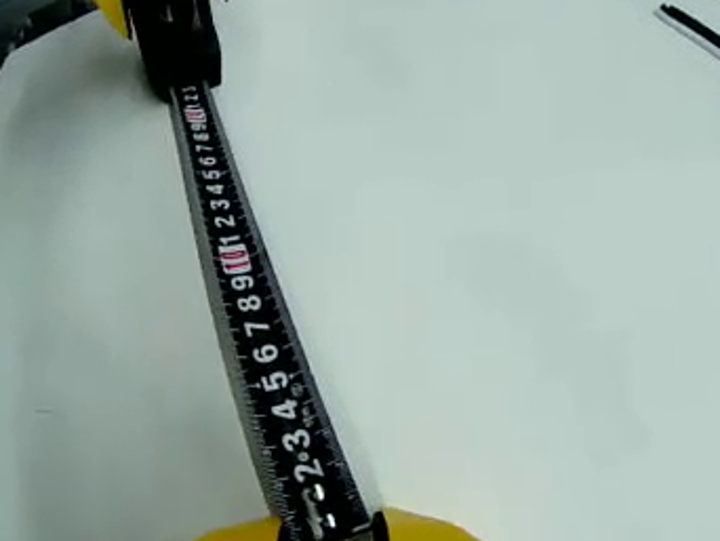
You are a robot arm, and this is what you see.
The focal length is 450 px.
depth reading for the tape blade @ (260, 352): 14.2cm.
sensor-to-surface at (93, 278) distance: 17.1cm.
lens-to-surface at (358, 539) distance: 11.8cm.
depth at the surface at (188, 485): 12.8cm.
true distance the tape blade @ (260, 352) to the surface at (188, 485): 5.2cm.
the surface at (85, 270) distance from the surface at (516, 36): 30.9cm.
